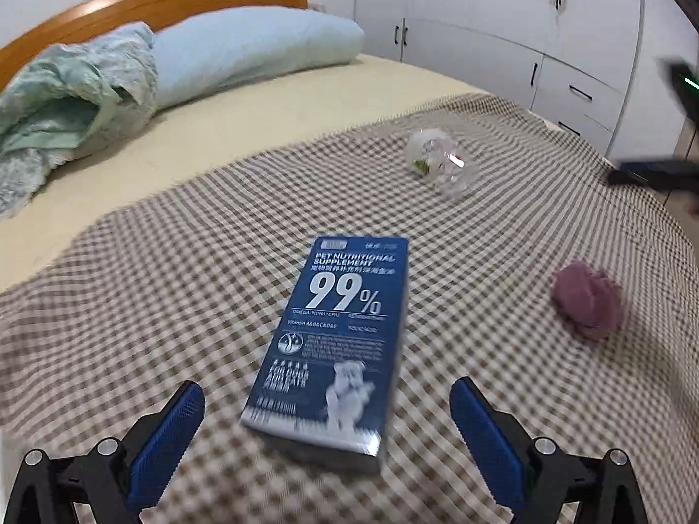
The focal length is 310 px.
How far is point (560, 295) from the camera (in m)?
0.230
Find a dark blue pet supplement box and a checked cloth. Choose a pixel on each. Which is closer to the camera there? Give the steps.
Dark blue pet supplement box: at (329, 341), depth ≈ 13.8 cm
Checked cloth: at (179, 287), depth ≈ 23.9 cm
Compare the depths: 13.8 < 23.9
Closer to the camera: dark blue pet supplement box
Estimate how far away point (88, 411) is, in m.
0.161
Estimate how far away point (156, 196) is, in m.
0.341
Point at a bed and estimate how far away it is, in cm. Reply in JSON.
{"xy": [229, 126], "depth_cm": 50.2}
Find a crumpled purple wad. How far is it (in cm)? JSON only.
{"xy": [586, 303], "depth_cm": 20.5}
